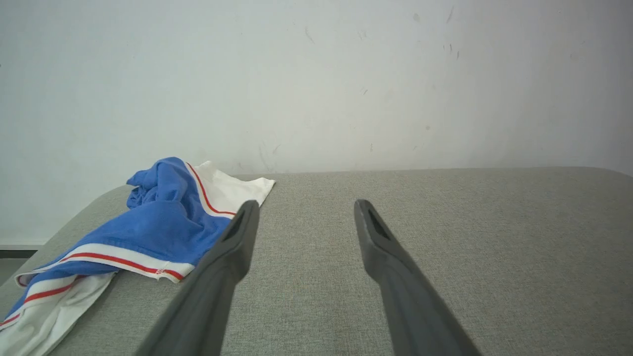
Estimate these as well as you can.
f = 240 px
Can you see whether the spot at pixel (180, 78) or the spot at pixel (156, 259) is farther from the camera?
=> the spot at pixel (180, 78)
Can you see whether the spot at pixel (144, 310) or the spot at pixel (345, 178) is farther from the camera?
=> the spot at pixel (345, 178)
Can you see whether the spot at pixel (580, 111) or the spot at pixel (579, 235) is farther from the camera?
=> the spot at pixel (580, 111)
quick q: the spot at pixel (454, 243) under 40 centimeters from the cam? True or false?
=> true
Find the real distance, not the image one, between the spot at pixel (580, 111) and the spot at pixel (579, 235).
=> approximately 46.2 centimeters
